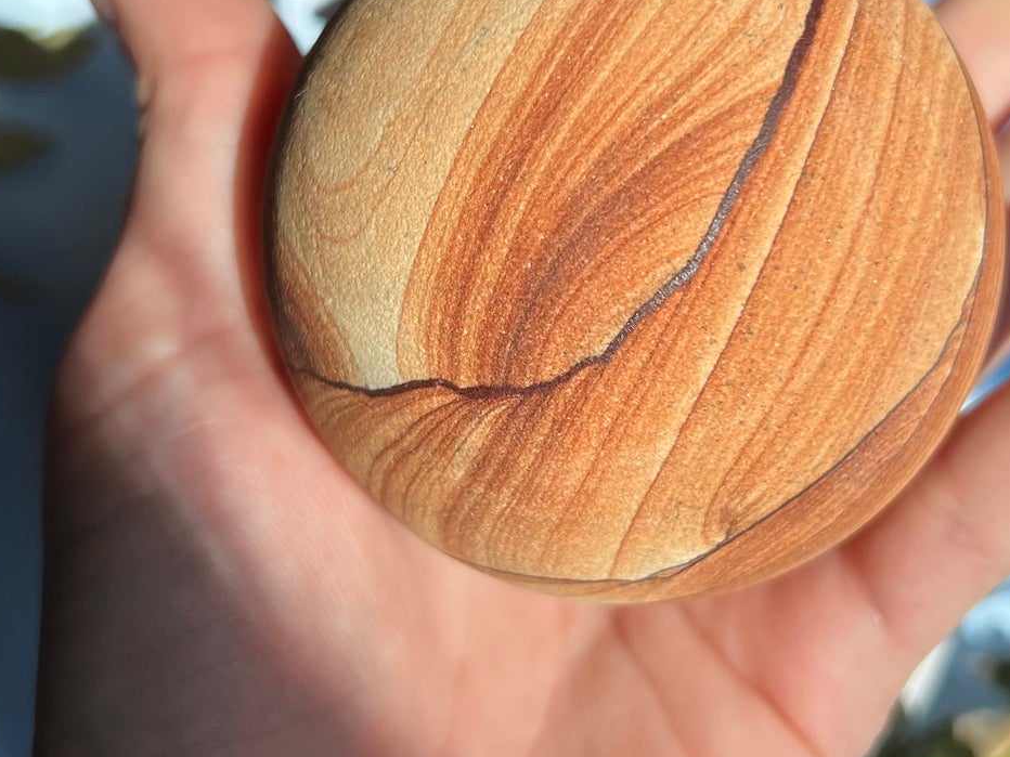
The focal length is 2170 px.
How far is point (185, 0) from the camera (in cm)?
25.7
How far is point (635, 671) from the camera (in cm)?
26.5
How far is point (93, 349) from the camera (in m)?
0.247
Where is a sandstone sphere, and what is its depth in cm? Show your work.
Location: (636, 235)
Edges: (341, 460), (924, 10)
Size in pixels = sqrt((924 - 341)^2 + (460 - 10)^2) = 736 px
Actual size: about 7.2 cm
Distance = focal length * actual size / size in pixels = 2170 * 7.2 / 736 = 21.2 cm
